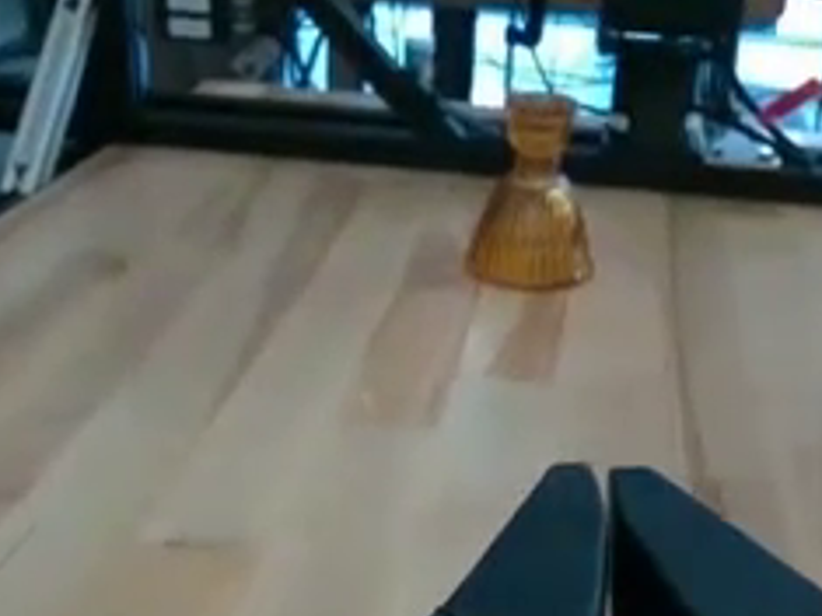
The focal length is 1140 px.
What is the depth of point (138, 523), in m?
0.38
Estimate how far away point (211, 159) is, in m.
0.75
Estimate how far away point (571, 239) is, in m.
0.59
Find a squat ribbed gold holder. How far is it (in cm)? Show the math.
Position in the image: (529, 246)
Edges: (529, 96), (529, 288)
Size in the image = 288 − 96 = 192 px
Physical size ≈ 9.8 cm
Depth = focal length × physical size / size in the image = 1140 × 9.8 / 192 = 58.2 cm
